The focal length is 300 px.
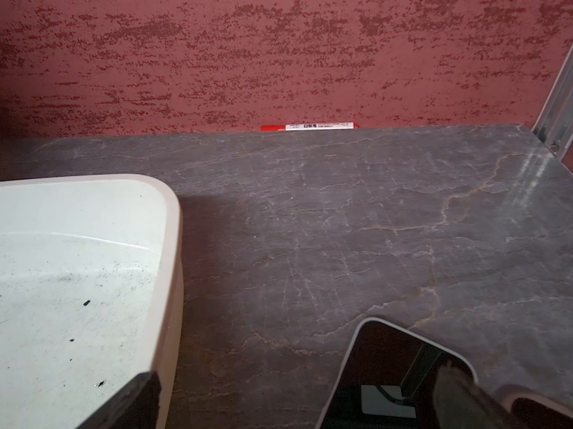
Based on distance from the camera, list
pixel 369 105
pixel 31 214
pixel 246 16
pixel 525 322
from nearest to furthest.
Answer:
pixel 525 322
pixel 31 214
pixel 246 16
pixel 369 105

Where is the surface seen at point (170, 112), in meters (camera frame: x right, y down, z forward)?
(-0.176, -0.145, 0.463)

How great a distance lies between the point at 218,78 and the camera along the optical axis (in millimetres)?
422

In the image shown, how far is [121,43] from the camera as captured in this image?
40.4 cm

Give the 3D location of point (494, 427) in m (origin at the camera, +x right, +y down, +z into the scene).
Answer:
(0.050, 0.048, 0.069)

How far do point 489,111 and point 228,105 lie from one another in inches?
14.63

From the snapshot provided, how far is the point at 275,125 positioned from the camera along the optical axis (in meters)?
0.459

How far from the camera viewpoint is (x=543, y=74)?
37.1cm

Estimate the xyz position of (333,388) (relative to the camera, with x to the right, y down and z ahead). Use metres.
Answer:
(0.029, 0.099, 0.178)

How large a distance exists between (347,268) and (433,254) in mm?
77

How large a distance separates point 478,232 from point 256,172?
24.2cm

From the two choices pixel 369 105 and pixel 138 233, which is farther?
pixel 369 105

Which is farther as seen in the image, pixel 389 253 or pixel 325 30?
pixel 325 30

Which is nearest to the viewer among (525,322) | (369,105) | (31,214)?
(525,322)

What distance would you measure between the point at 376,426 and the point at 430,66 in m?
0.389

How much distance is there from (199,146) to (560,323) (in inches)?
16.31

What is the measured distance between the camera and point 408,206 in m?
0.300

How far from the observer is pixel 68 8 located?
38.2 cm

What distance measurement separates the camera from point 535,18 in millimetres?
340

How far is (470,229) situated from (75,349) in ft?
1.112

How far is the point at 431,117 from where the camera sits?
42.5 cm

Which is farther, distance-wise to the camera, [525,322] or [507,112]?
[507,112]

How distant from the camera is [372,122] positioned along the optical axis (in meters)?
0.439
